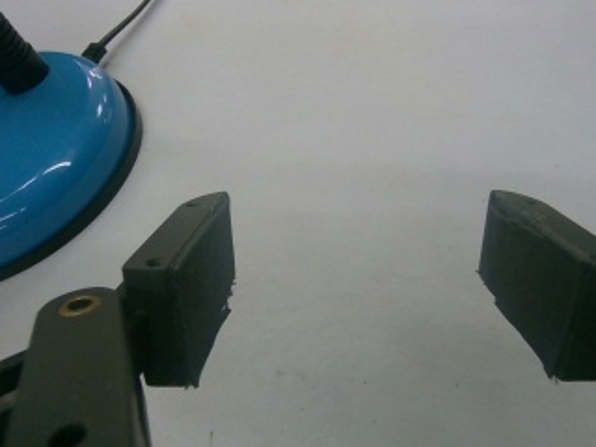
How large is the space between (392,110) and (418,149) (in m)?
0.029

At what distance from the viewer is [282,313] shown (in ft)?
0.470

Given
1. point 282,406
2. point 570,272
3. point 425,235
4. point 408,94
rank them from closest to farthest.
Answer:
1. point 570,272
2. point 282,406
3. point 425,235
4. point 408,94

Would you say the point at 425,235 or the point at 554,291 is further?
the point at 425,235

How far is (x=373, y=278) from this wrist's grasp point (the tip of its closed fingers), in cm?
3.7

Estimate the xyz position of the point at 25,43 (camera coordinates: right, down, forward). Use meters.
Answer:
(-0.130, -0.086, 0.203)

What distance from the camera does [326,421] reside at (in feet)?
0.397

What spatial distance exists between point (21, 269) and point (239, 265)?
0.093 m

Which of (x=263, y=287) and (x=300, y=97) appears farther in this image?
(x=300, y=97)

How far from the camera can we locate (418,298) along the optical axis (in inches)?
5.38

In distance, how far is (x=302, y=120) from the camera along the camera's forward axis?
0.650 feet

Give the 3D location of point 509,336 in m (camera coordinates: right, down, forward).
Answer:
(0.067, 0.036, 0.124)

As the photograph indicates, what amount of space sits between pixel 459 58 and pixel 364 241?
12.1 centimetres

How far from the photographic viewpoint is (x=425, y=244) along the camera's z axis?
0.148 m

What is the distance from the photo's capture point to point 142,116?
0.729 ft

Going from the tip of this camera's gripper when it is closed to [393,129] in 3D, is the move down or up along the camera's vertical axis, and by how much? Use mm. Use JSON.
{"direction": "up", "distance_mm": 50}

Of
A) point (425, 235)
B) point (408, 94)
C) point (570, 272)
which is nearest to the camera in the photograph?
point (570, 272)

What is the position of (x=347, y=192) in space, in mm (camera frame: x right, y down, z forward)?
(21, -13, 168)

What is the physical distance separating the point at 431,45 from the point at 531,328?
0.597 feet

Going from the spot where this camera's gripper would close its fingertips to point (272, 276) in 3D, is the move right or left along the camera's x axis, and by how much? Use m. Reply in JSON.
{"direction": "left", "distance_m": 0.027}

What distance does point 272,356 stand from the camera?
135 mm

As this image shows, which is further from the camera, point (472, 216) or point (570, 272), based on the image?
point (472, 216)

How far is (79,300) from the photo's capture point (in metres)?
0.071

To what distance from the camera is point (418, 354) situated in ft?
0.414

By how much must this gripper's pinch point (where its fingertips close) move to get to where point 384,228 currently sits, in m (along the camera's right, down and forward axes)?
(0.016, -0.005, 0.044)

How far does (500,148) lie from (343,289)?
0.093 meters
